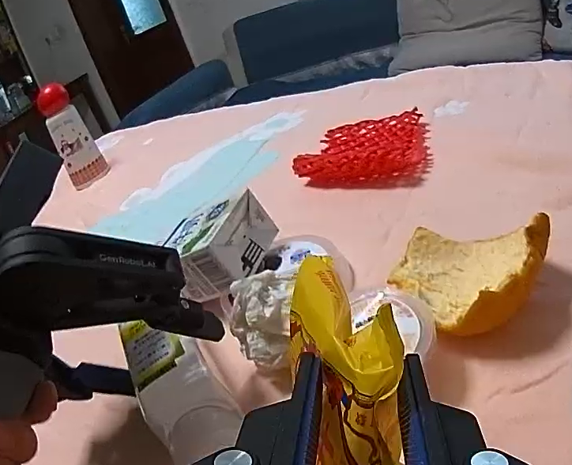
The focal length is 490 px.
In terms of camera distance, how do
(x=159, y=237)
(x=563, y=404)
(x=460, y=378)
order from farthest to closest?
(x=159, y=237) → (x=460, y=378) → (x=563, y=404)

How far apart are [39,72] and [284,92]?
8.133ft

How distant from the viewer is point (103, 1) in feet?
9.913

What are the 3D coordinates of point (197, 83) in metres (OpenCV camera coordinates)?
(-0.437, -0.705, 2.231)

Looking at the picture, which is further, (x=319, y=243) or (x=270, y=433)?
(x=319, y=243)

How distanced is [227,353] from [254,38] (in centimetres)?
223.2

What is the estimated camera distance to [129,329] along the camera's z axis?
278 mm

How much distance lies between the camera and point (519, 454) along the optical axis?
0.178 meters

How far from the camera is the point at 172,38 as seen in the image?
2.792m

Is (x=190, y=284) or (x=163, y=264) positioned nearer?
(x=163, y=264)

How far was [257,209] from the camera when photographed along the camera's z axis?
350 mm

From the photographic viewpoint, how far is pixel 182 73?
295.7 centimetres

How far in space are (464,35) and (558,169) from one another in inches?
60.43

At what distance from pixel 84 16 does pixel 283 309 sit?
341.0cm

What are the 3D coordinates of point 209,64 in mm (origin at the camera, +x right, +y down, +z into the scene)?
(-405, -848, 2364)

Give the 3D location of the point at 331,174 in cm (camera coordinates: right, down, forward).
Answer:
(4.1, -5.3, 44.4)

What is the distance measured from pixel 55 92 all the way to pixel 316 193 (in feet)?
1.834

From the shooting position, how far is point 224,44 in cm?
241.4

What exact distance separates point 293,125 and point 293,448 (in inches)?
23.30

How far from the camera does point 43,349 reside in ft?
0.628

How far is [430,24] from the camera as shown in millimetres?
1737

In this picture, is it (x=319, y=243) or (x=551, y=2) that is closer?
(x=319, y=243)

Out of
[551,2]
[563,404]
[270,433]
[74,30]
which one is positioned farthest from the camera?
[74,30]
